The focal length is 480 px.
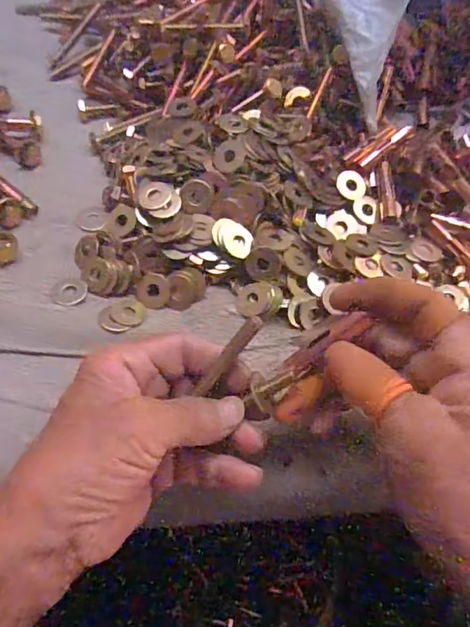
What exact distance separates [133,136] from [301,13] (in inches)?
6.13

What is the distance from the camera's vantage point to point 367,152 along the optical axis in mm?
334

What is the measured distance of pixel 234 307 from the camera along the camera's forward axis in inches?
11.77

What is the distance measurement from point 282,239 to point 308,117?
10.0 cm

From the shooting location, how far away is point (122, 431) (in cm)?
18.7

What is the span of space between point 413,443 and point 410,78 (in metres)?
0.296

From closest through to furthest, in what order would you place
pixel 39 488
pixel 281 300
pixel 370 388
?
pixel 39 488, pixel 370 388, pixel 281 300

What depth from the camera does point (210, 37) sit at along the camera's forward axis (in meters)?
0.351

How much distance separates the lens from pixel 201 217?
298 mm

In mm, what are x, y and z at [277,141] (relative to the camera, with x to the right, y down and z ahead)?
(28, -115, 322)

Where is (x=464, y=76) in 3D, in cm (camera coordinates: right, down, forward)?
(17.8, -18.4, 37.4)

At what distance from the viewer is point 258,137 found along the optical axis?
321 millimetres

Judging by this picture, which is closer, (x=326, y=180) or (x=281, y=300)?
(x=281, y=300)

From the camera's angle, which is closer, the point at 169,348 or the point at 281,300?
the point at 169,348

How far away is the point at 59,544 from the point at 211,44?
1.089 feet

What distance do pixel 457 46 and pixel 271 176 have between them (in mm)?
207

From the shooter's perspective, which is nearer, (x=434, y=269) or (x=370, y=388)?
(x=370, y=388)

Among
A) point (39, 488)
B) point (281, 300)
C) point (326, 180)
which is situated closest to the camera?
point (39, 488)

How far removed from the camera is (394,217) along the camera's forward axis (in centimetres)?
31.8

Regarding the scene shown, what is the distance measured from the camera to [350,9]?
1.073 feet

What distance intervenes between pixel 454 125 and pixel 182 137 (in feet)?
0.677

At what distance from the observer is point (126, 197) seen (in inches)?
12.31

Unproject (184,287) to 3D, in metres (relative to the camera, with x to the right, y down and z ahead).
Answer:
(-0.031, -0.016, 0.300)
